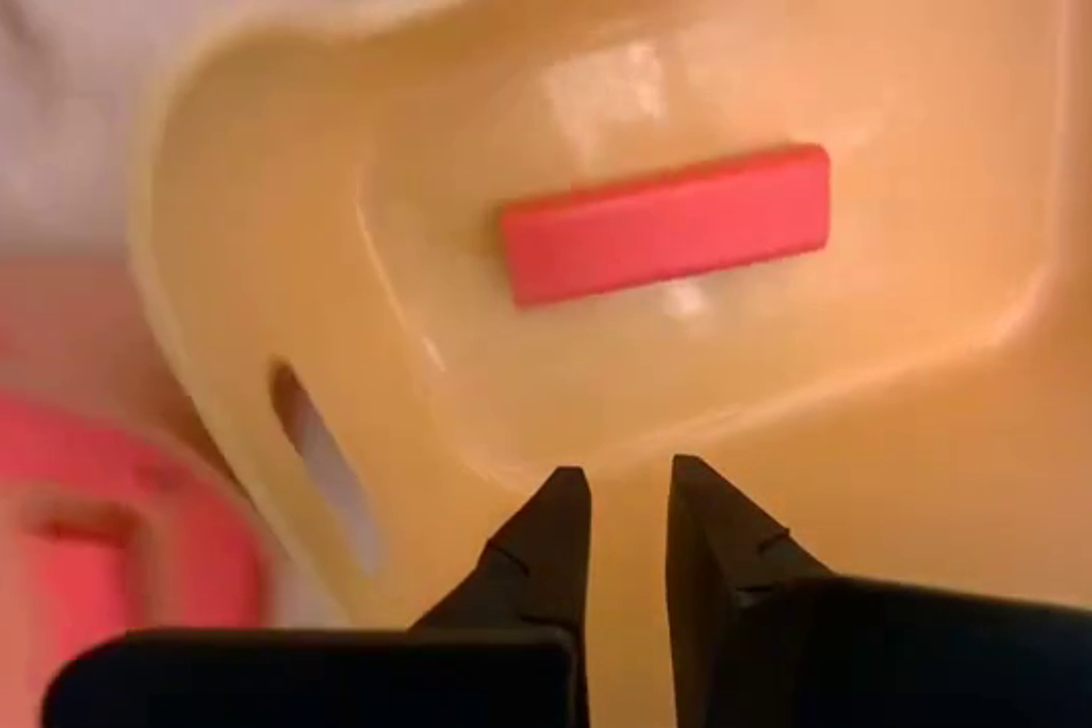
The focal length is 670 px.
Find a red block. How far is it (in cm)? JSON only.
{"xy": [664, 223], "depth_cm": 15.7}
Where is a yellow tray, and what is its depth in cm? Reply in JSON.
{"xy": [275, 246], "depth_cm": 15.8}
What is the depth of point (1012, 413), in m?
0.18
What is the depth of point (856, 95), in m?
0.16
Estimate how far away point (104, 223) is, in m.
0.16
